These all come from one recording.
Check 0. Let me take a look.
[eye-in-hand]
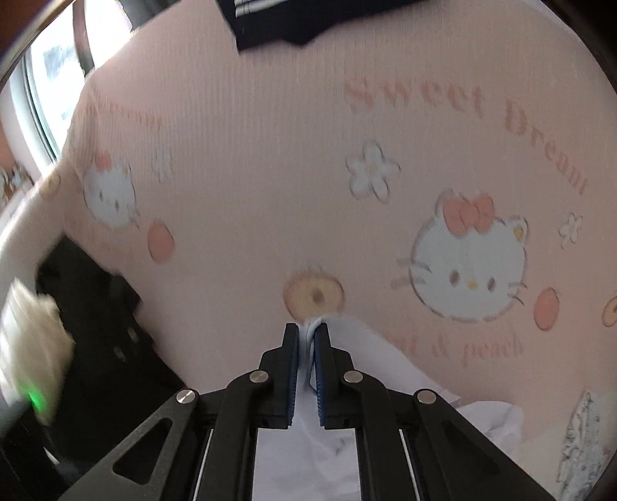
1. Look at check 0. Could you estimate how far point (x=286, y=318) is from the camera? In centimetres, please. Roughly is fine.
24 cm.
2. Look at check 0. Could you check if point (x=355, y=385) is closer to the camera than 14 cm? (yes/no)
Yes.
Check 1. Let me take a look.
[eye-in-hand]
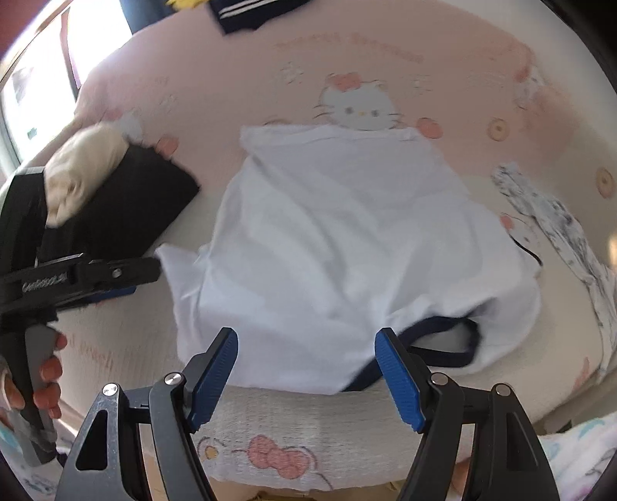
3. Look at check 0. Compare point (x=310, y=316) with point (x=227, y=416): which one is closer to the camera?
Point (x=227, y=416).
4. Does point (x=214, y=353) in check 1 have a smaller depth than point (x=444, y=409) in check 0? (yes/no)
No.
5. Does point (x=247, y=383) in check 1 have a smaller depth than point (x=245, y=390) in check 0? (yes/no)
No.
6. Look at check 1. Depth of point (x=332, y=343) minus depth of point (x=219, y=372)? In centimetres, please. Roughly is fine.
9 cm.
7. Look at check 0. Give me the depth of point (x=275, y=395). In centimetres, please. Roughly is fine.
7 cm.
